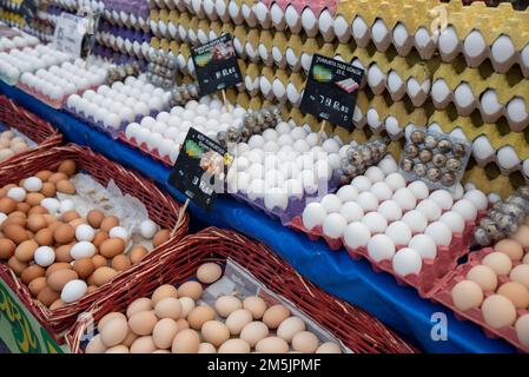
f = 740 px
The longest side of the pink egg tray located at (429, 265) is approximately 0.28 m.
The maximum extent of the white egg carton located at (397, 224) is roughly 0.31 m.
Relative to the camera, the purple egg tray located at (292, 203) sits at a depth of 1.37 m.
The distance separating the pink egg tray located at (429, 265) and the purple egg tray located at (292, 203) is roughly 0.29 m.
